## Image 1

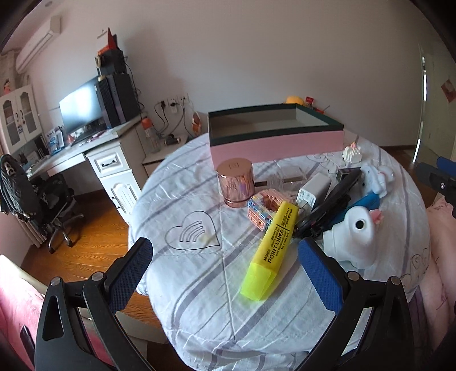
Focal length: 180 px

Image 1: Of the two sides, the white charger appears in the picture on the right.
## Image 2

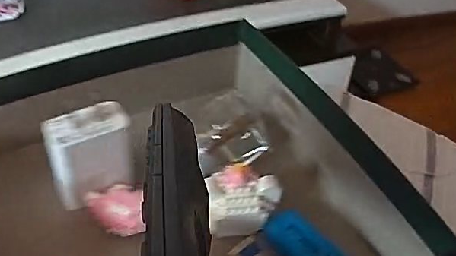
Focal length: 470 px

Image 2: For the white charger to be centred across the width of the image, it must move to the right.
